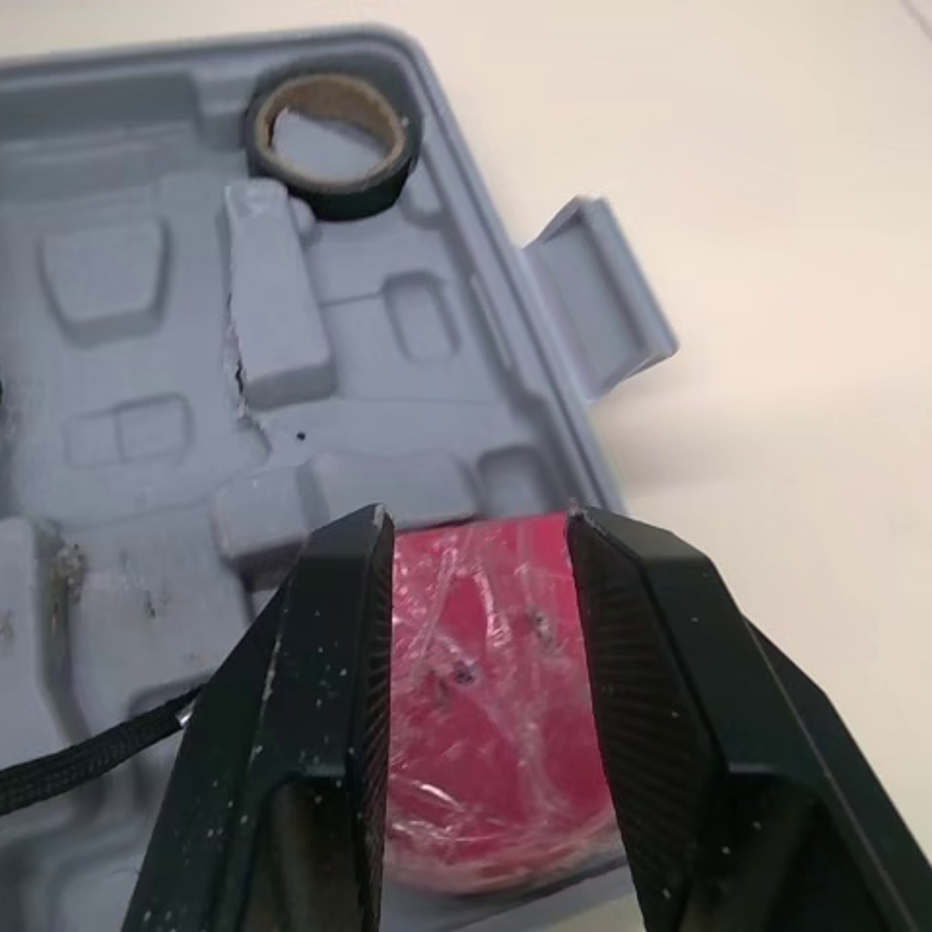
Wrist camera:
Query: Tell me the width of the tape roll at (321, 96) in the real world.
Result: 4.3cm
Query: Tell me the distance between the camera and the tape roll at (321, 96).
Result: 18.7cm
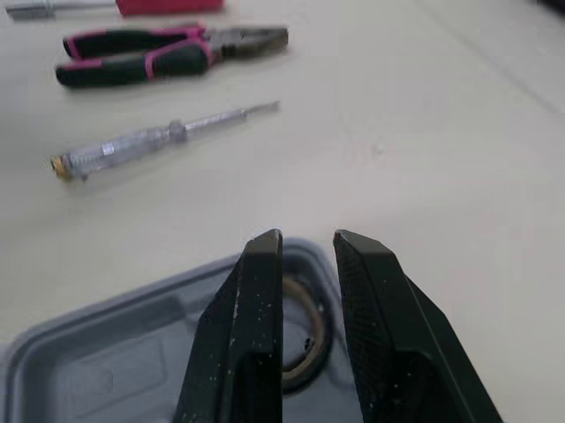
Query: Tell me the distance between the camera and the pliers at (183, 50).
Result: 21.4cm
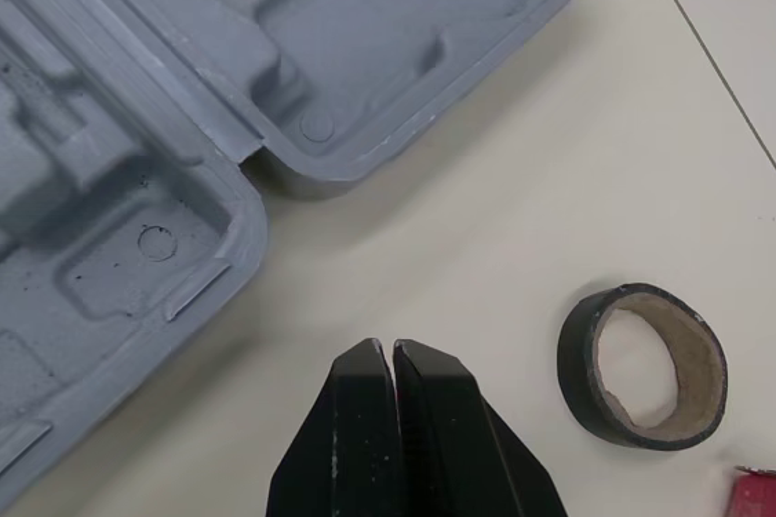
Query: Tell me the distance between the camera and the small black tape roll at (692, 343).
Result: 14.5cm
